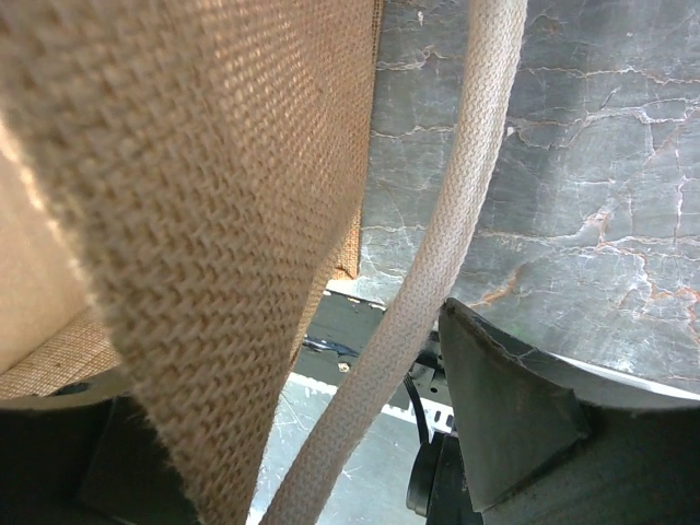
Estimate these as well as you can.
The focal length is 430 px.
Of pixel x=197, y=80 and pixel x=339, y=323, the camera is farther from pixel x=339, y=323.
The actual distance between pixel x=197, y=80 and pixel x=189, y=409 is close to 2.1 inches.
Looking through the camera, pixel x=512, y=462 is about 3.3 inches away.
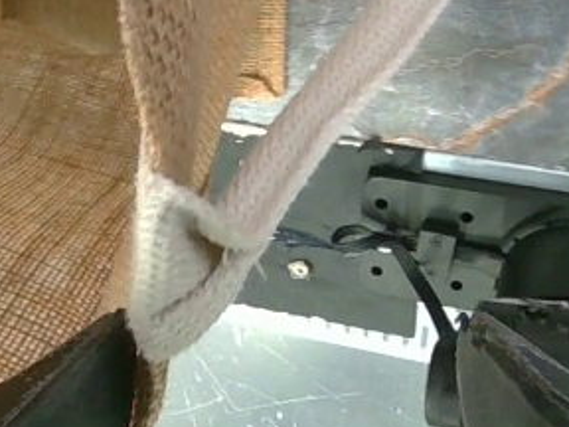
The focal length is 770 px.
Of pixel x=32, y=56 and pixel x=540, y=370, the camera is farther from pixel x=32, y=56.
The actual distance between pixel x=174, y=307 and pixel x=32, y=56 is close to 8.8 inches.
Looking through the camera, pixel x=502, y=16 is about 12.2 inches away.
